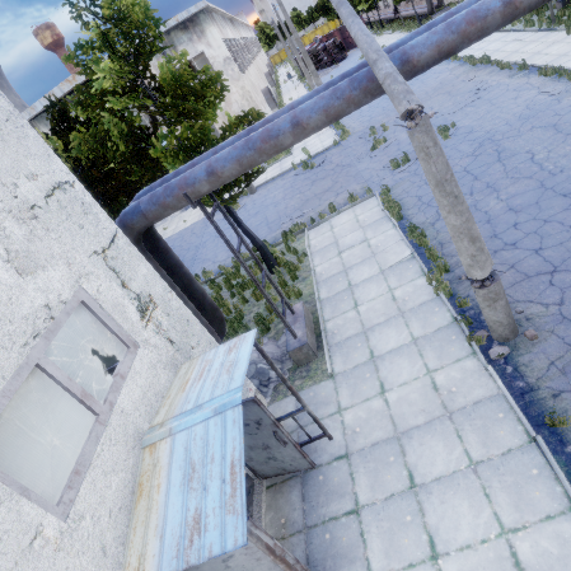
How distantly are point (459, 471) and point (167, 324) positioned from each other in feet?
18.1

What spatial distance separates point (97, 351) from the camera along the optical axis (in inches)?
702

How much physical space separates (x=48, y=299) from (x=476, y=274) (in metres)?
6.65

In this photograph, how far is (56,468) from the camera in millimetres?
10886

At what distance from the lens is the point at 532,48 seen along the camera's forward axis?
737 inches

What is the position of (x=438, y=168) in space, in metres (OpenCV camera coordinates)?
(2.48, -1.91, 6.35)

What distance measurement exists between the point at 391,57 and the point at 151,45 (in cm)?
702

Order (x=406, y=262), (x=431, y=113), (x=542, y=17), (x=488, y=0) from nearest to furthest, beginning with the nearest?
1. (x=431, y=113)
2. (x=488, y=0)
3. (x=406, y=262)
4. (x=542, y=17)

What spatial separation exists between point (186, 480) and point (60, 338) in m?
5.20

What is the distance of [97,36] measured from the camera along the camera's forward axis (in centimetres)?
1051

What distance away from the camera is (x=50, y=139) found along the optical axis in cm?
1165

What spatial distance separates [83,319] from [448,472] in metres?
20.3

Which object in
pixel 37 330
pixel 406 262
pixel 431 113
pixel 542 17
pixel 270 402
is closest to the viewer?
pixel 37 330

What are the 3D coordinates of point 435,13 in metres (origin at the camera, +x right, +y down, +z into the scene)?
(14.79, -26.83, 37.26)

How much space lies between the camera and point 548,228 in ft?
30.7

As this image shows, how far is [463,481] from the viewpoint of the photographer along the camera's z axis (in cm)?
644

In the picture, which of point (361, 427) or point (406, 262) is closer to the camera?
point (361, 427)

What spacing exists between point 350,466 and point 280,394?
109 inches

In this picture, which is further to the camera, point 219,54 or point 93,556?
point 219,54

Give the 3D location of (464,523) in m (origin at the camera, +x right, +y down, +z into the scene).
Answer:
(2.60, 3.39, 6.04)

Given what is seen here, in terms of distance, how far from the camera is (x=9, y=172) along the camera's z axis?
5759 millimetres

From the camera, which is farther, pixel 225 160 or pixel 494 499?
pixel 225 160

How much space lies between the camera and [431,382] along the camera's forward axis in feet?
26.3
